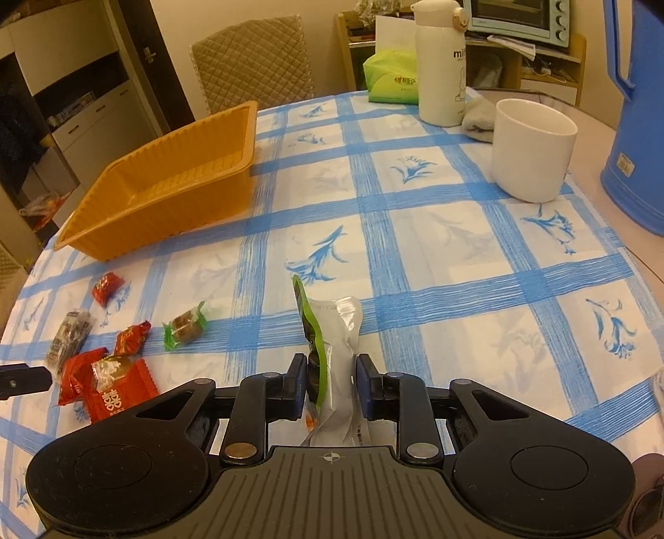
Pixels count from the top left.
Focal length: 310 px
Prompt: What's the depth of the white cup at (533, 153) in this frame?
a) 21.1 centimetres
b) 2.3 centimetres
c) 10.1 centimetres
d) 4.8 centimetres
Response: a

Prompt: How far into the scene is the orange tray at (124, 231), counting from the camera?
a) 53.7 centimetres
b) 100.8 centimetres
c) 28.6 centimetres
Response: c

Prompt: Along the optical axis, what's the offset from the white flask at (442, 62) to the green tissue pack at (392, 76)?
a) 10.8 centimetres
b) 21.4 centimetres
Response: a

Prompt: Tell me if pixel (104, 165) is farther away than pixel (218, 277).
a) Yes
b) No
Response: a

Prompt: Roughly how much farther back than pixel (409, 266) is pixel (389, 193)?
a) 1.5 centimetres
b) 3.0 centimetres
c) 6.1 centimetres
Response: c

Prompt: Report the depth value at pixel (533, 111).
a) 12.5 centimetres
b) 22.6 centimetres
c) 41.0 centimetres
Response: b

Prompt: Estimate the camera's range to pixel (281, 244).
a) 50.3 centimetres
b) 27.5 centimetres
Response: b

